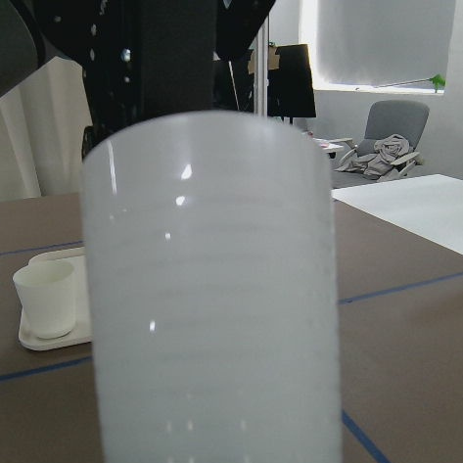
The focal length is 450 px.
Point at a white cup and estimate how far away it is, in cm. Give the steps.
Pixel: (45, 283)
Edge pixels: (42, 260), (47, 338)
Size in pixels = sqrt((47 - 42)^2 + (338 - 260)^2) = 78 px
Physical size: about 10.3 cm
Distance from the camera = focal length * physical size / size in pixels = 450 * 10.3 / 78 = 59.4 cm
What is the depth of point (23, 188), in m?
1.723
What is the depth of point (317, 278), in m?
0.134
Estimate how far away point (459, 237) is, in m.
1.080
